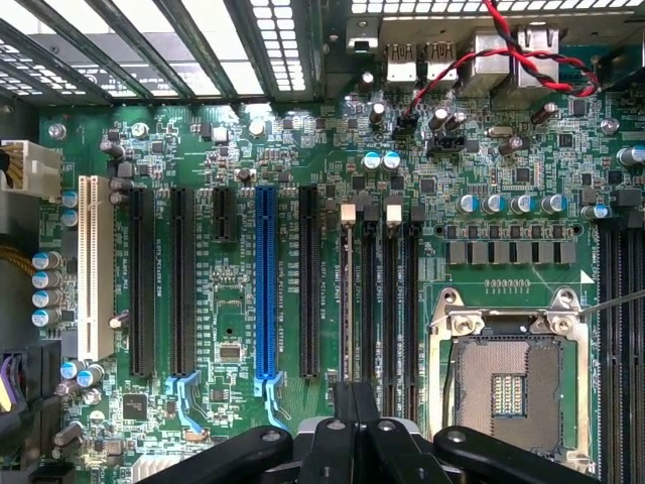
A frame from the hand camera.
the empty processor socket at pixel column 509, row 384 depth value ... 19.0 cm
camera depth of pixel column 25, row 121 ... 19.3 cm
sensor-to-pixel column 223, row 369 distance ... 19.4 cm
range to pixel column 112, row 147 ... 18.7 cm
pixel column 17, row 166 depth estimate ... 17.2 cm
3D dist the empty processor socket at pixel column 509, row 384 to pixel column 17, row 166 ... 24.6 cm
